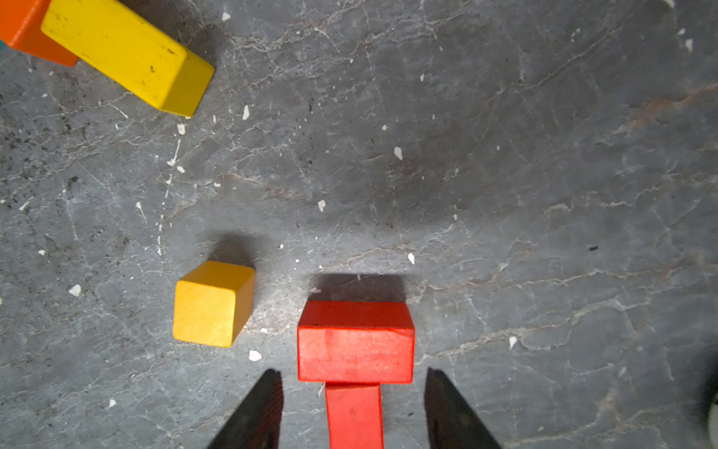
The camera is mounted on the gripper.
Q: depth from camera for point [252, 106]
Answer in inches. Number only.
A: 6.2
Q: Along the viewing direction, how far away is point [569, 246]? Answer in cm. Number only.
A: 17.1
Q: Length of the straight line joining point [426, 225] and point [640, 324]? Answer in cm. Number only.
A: 14.3
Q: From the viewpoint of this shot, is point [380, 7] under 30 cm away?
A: Yes.
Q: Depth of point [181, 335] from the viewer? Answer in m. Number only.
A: 0.151
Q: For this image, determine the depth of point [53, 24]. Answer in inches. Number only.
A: 4.9
